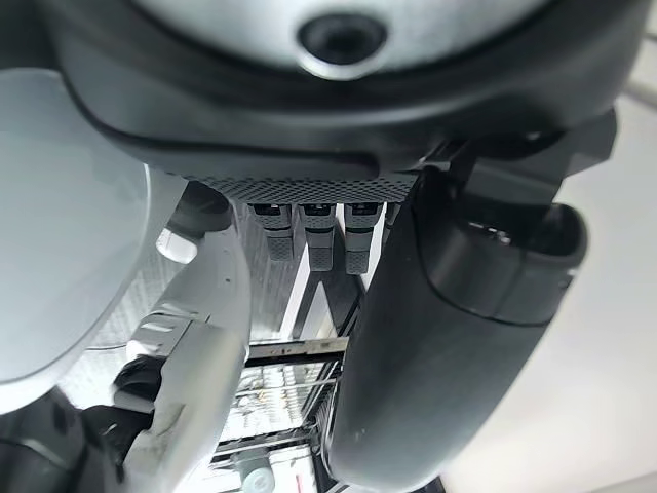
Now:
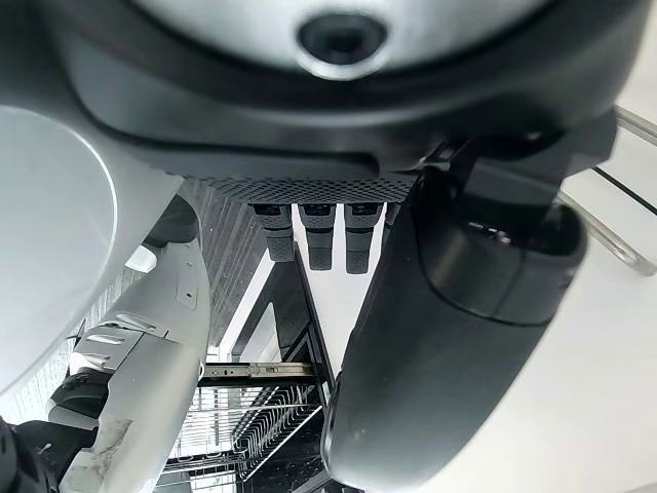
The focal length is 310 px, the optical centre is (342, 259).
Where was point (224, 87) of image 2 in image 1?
on the gripper
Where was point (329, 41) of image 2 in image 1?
on the gripper
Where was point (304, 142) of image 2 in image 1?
on the gripper
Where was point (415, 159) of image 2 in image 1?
on the gripper
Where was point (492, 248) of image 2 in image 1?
on the gripper
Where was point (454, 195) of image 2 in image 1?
on the gripper
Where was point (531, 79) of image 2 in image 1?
on the gripper
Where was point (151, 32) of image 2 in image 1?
on the gripper
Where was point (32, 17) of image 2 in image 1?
on the gripper
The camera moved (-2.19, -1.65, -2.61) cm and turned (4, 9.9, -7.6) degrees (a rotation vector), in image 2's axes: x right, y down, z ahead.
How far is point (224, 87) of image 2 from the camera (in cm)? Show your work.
Match in image 1: it moves with the camera, so can't triangulate
Depth by eye ≈ 4.5 cm
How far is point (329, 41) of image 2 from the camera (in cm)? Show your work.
Match in image 1: it moves with the camera, so can't triangulate
Depth by eye ≈ 4.1 cm
